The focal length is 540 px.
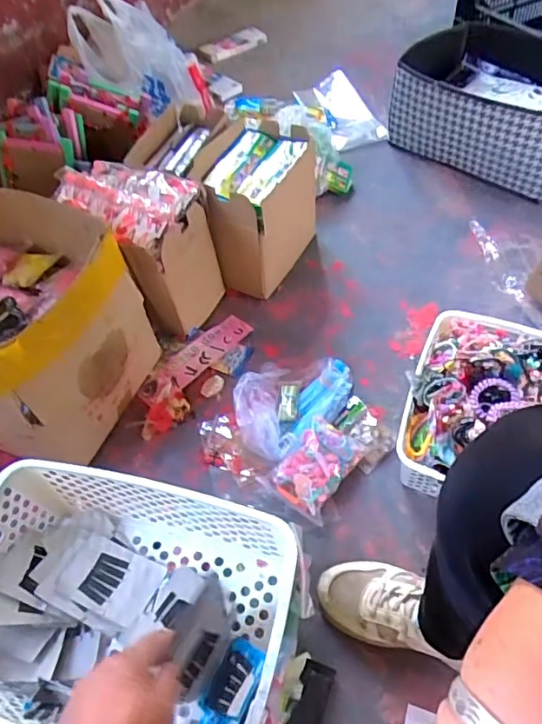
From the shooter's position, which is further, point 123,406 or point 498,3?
point 498,3

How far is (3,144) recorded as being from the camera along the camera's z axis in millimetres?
1140

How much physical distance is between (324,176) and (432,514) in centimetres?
79.6

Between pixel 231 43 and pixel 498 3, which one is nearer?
pixel 498 3

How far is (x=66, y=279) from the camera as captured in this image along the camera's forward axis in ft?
2.893

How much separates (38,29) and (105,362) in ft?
4.176

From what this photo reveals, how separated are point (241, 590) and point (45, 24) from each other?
1707mm

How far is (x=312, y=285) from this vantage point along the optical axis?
1.074 meters

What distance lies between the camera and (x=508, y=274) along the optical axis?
1.043 metres

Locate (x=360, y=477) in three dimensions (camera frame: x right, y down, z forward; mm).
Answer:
(134, 174, 812)

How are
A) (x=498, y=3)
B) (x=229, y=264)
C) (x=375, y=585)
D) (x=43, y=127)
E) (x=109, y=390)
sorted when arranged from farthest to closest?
(x=498, y=3) → (x=43, y=127) → (x=229, y=264) → (x=109, y=390) → (x=375, y=585)

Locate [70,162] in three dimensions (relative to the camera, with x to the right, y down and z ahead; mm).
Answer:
(-410, -407, 1117)

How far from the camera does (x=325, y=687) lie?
638mm

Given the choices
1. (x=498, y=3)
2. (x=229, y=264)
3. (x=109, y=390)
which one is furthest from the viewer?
(x=498, y=3)

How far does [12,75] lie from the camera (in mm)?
1497

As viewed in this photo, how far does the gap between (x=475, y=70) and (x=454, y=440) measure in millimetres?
1100

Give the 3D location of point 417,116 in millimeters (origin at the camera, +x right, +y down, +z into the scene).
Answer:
(347, -581, 1275)

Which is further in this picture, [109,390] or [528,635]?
[109,390]

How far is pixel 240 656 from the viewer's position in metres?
0.458

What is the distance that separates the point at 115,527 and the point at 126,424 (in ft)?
1.195

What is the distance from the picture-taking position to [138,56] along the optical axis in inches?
55.52

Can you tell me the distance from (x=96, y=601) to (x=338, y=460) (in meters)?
0.389

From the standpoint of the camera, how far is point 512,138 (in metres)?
1.104
